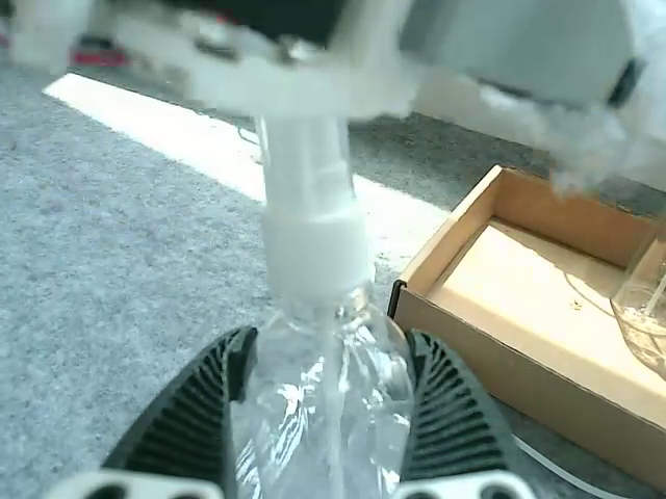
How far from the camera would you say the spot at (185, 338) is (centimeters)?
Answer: approximately 24.8 cm
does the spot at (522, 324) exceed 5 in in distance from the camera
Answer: yes
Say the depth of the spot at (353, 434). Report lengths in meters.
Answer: approximately 0.111 m
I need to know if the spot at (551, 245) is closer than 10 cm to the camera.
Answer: no
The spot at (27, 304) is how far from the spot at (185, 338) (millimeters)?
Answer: approximately 92 mm
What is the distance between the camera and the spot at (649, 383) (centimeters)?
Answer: approximately 24.6 cm
